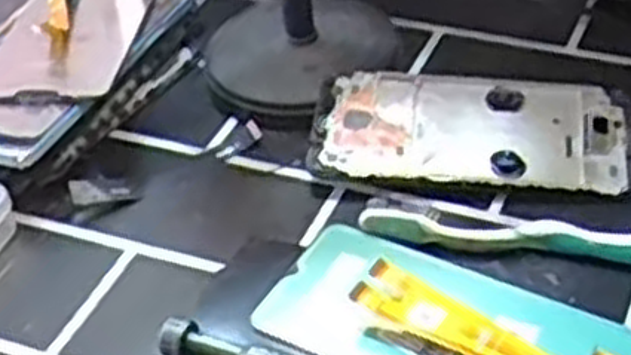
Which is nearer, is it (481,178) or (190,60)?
(481,178)

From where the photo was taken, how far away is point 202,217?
0.50 metres

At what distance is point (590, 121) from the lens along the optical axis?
0.52 meters

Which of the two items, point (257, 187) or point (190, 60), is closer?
point (257, 187)

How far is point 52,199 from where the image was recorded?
0.51 m

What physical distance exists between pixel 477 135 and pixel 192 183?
0.14 meters

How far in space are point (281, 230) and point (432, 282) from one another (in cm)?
8.1

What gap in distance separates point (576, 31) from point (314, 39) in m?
0.15

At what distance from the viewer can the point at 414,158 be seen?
0.51 m

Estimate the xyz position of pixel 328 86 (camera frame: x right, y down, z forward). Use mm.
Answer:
(7, -46, 543)

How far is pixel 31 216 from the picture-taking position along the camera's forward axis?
517mm

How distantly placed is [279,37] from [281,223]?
12.5cm

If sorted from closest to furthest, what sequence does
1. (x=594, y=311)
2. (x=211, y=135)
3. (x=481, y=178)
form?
(x=594, y=311)
(x=481, y=178)
(x=211, y=135)

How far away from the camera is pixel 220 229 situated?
49.7 cm

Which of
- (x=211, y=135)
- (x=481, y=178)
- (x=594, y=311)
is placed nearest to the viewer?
(x=594, y=311)

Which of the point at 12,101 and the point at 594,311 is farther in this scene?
the point at 12,101

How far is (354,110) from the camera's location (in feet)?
1.73

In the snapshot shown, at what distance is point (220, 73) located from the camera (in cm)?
57.5

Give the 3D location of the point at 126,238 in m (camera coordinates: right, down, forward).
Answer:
(-0.088, 0.029, 0.500)

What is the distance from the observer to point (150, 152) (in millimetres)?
548

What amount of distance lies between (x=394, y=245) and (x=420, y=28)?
181mm

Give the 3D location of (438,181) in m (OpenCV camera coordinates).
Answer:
(0.058, 0.002, 0.496)

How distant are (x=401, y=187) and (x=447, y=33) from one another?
13.8cm
